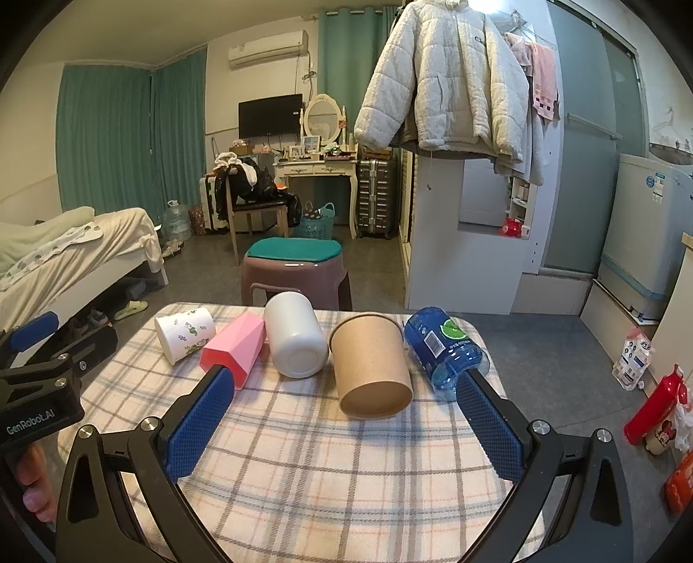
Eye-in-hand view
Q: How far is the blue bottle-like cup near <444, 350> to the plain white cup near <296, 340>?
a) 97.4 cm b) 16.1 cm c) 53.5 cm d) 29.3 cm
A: b) 16.1 cm
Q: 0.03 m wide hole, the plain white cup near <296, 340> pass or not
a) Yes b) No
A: b) No
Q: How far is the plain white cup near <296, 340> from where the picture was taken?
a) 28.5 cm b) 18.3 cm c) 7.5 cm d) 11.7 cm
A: a) 28.5 cm
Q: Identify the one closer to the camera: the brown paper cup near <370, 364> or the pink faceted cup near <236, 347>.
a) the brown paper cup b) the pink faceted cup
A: a) the brown paper cup
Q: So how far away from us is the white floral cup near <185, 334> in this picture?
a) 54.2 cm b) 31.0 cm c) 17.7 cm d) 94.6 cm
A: b) 31.0 cm
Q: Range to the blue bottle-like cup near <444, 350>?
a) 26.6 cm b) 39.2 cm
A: a) 26.6 cm
